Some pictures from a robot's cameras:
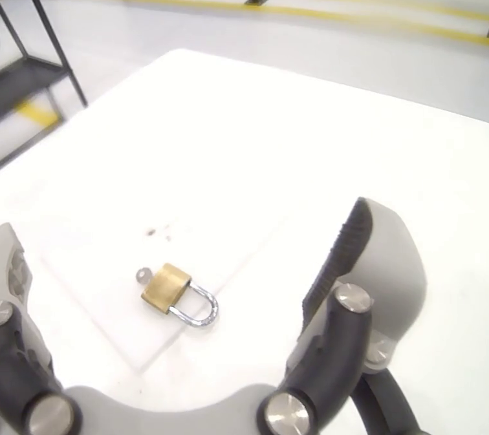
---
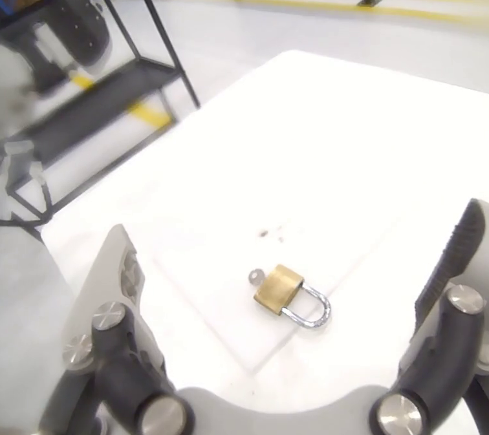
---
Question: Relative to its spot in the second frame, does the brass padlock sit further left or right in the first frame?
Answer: left

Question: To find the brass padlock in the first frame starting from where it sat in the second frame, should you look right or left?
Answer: left

